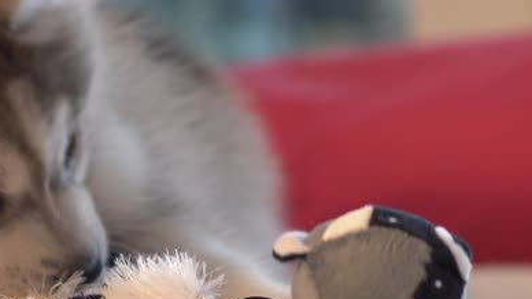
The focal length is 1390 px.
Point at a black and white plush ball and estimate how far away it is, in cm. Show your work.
Position in the image: (377, 281)
Opposite edges: (276, 257), (465, 290)
Size in the image = √((465 − 276)² + (290 − 257)²) = 192 px
Real size ≈ 8.0 cm
Depth = focal length × real size / size in the image = 1390 × 8.0 / 192 = 57.9 cm
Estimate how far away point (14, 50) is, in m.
0.750
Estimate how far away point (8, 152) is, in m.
0.732
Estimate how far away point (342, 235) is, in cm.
58.8
